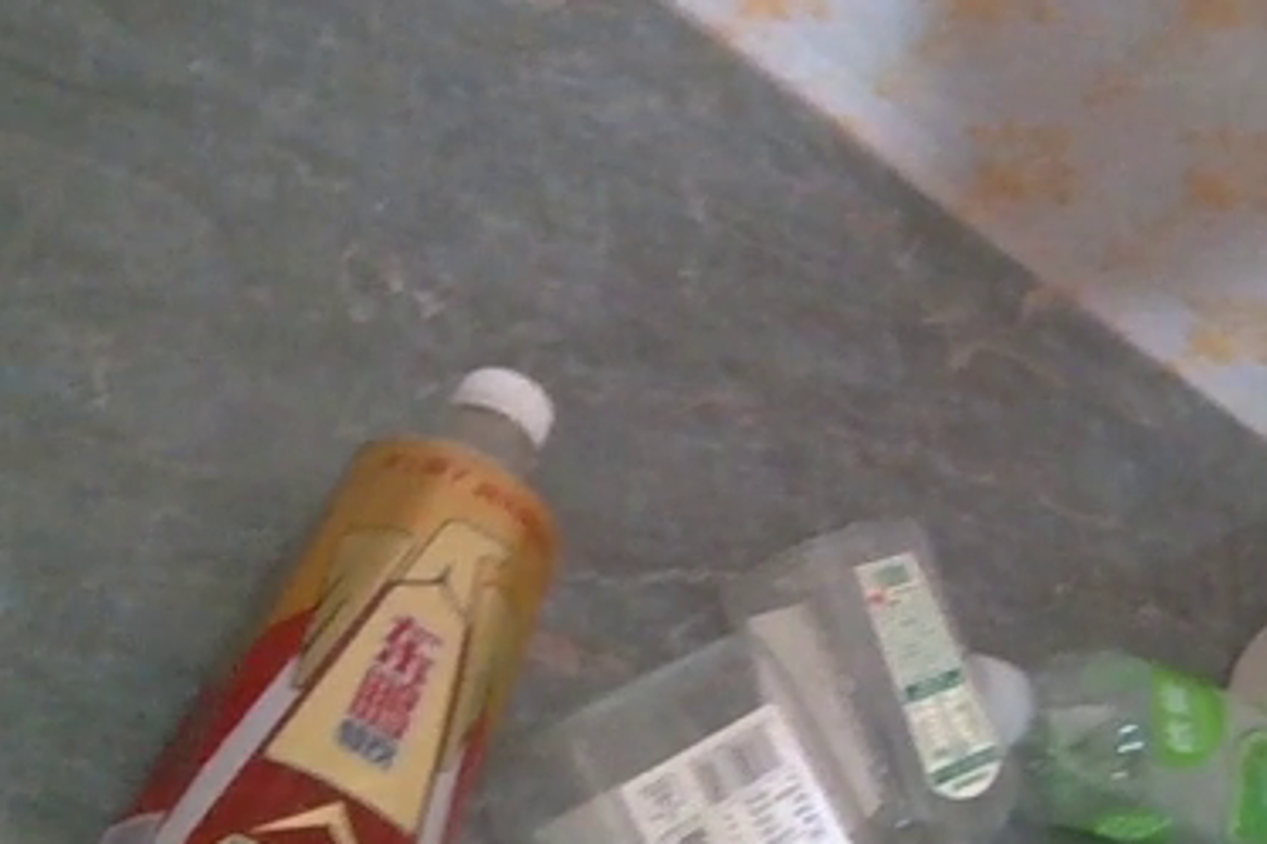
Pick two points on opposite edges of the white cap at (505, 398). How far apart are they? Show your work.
True span ≈ 2.8 cm
Edges: (464, 378), (549, 420)
Span in the image = sqrt((549 - 464)^2 + (420 - 378)^2) = 95 px
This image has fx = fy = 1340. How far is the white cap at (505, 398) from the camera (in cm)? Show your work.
Distance from the camera = focal length * true span / span in the image = 1340 * 2.8 / 95 = 39.5 cm
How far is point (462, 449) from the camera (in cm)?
35.4
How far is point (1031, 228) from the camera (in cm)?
64.5
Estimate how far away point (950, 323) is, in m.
0.60
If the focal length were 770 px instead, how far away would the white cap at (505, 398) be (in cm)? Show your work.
Distance from the camera = focal length * true span / span in the image = 770 * 2.8 / 95 = 22.7 cm
